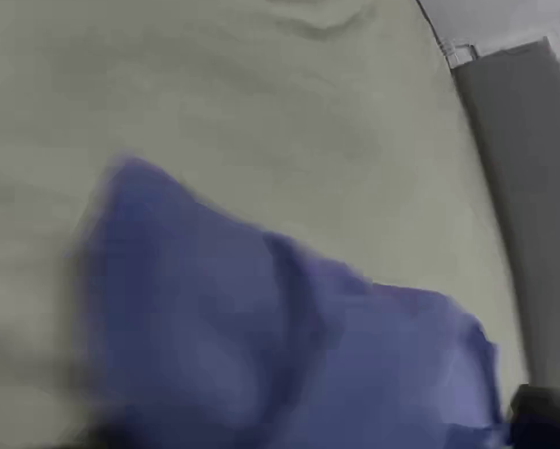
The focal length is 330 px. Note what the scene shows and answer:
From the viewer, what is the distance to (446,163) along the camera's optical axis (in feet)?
1.734

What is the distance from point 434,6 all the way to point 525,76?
6.847 metres

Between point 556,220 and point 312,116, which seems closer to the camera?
point 312,116

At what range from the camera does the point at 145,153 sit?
0.115m

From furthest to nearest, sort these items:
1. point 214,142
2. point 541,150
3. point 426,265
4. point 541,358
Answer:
point 541,150, point 541,358, point 426,265, point 214,142

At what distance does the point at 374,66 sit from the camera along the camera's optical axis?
348mm

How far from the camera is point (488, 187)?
0.985m

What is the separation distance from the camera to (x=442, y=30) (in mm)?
6294

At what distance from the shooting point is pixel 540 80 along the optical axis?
0.946m

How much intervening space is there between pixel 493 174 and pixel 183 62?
1.168 m

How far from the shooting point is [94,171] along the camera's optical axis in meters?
0.099

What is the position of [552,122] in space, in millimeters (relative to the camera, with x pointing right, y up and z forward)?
(971, 407, 871)

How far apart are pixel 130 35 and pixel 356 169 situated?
0.179 metres

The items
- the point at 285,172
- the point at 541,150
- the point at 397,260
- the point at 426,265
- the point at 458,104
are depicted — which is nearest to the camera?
the point at 285,172

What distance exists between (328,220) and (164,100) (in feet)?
0.375

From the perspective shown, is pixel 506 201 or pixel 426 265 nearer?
pixel 426 265

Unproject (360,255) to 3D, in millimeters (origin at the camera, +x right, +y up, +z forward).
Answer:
(53, -20, 212)

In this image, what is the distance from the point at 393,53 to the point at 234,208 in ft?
1.431

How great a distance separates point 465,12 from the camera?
18.534ft

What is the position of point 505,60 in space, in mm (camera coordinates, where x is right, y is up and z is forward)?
(945, 761, 1090)

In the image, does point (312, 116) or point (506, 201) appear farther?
point (506, 201)

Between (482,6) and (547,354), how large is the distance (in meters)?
8.031

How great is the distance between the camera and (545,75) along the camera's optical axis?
93.5 cm
